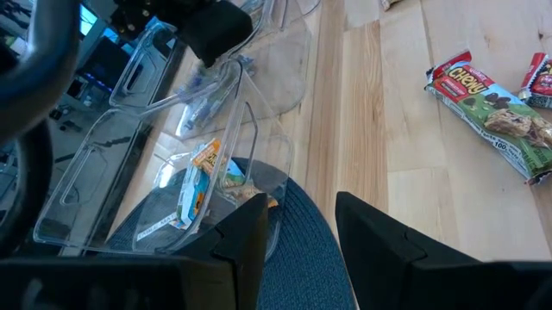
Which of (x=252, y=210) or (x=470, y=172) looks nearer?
(x=252, y=210)

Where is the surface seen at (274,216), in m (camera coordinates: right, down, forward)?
(-0.003, 0.056, 0.267)

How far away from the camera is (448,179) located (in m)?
0.206

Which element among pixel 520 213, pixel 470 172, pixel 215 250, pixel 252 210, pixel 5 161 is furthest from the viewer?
pixel 5 161

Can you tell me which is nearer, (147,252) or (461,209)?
(461,209)

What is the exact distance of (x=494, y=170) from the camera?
0.632 feet

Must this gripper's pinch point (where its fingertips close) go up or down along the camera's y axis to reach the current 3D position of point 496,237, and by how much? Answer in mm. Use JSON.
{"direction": "down", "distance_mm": 31}

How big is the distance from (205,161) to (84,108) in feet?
11.741

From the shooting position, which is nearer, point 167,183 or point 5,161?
point 167,183

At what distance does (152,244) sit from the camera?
1.127 feet

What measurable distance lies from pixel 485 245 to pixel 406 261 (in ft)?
0.528

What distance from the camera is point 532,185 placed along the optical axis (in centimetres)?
17.6

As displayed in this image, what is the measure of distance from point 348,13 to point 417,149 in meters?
0.228

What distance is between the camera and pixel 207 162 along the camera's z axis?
32.9 centimetres

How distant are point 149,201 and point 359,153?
0.983 ft

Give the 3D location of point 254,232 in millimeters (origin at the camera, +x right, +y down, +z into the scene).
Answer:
(-6, 20, 75)

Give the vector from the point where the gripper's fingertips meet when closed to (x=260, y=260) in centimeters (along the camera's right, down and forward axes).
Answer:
(-1.5, 1.3, -2.2)

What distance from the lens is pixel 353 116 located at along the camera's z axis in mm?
280

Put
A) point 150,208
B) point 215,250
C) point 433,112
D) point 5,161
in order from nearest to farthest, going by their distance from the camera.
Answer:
1. point 215,250
2. point 433,112
3. point 150,208
4. point 5,161

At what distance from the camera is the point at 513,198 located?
18.0cm

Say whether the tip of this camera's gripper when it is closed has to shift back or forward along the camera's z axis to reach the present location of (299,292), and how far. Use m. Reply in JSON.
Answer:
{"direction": "forward", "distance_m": 0.111}

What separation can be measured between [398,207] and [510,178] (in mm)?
74

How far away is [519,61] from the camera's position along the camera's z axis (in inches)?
8.62

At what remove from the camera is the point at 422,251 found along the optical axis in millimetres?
61

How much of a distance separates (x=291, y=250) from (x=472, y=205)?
0.463 feet

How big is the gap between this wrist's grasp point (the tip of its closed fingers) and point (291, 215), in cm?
15.4

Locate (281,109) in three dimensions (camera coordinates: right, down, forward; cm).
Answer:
(0.4, -5.9, 34.0)
